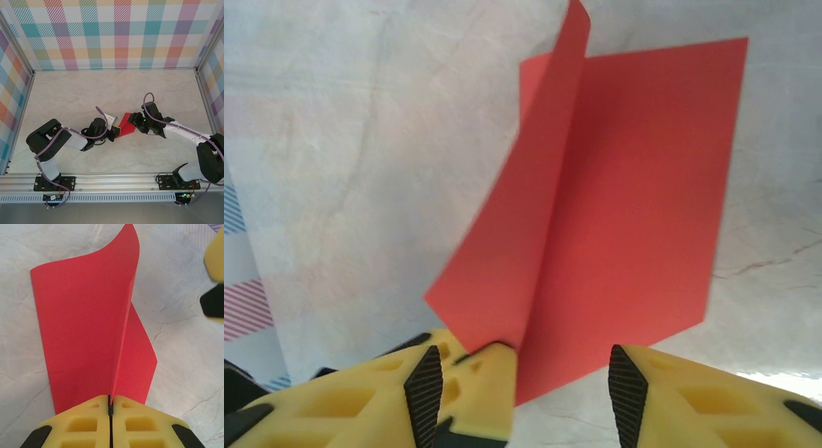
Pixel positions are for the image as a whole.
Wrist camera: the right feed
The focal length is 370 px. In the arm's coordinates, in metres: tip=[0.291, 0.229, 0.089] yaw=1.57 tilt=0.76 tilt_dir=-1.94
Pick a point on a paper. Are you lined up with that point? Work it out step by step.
Paper: at (635, 186)
Where the gripper would land, going straight down: (649, 280)
Gap right in the picture ~ -0.007 m
Gap up in the picture ~ 0.038 m
Picture right, in the arm's axes = (cos(yaw), sin(yaw)) = (cos(1.57), sin(1.57)) = (0.001, 1.000)
Picture up, in the arm's axes = (-sin(yaw), cos(yaw)) = (-1.000, 0.001)
Move = gap right * picture right + gap up * picture up = -0.007 * (0.001, 1.000) + 0.038 * (-1.000, 0.001) = (-0.038, -0.007) m
New position = tip + move = (0.291, 0.229) + (-0.038, -0.007) = (0.253, 0.222) m
Distance to move = sqrt((-0.038)**2 + (-0.007)**2) = 0.039 m
Lined up (within 0.02 m)? 0.039 >= 0.02, so no
